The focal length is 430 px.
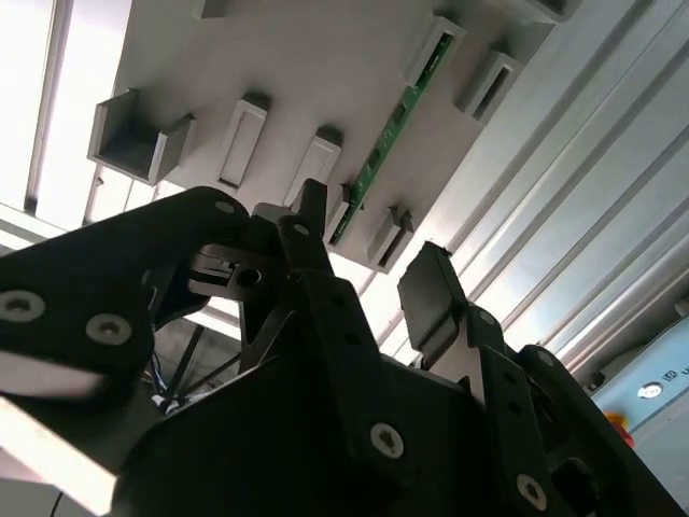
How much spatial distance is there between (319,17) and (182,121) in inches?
3.82

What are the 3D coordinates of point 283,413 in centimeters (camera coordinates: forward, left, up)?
(7.1, 1.0, -2.6)

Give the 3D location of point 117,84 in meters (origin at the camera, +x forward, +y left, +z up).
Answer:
(0.248, 0.132, 0.100)

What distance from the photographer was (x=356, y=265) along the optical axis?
1.041 ft

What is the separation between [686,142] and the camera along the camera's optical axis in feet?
0.86

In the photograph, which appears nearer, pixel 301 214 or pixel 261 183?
pixel 301 214

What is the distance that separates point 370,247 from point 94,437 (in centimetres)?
24.1

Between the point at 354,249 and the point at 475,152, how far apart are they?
102mm

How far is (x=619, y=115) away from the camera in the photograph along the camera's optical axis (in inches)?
10.11

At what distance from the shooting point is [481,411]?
0.09 m

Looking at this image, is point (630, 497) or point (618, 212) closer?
point (630, 497)

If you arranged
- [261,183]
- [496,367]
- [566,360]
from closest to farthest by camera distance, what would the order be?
1. [496,367]
2. [261,183]
3. [566,360]

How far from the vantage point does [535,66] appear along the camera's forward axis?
0.799 feet

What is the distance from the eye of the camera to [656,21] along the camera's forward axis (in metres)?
0.23

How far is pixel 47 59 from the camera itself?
248mm

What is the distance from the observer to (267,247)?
0.374 ft

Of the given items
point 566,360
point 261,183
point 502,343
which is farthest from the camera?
point 566,360

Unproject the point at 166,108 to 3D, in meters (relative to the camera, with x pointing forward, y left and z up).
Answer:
(0.254, 0.106, 0.088)

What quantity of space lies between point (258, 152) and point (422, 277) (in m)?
0.16

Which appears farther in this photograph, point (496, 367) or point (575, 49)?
point (575, 49)

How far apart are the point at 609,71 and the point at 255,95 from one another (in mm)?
206

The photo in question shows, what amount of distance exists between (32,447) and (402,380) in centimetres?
6.3

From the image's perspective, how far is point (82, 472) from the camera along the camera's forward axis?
5.9 cm
